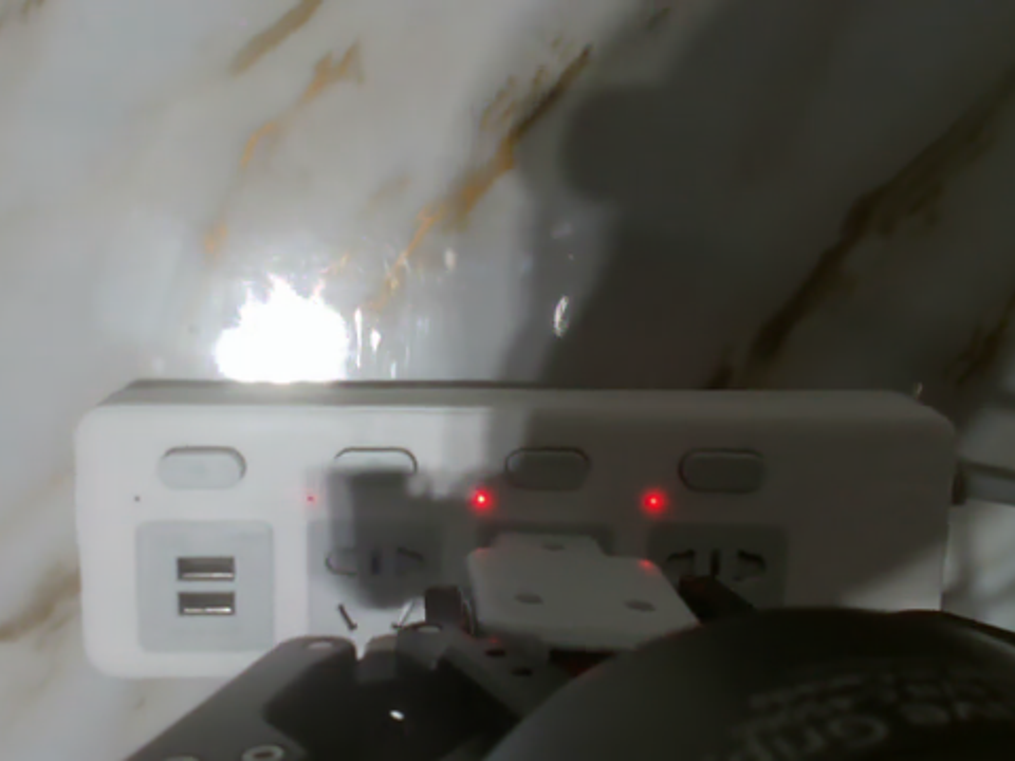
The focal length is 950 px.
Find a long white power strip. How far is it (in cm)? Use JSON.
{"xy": [286, 504], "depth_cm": 20.2}
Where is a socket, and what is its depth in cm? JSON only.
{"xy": [732, 552], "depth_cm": 20.5}
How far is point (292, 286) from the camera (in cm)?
25.7
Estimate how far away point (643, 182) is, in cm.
25.3
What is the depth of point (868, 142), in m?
0.251
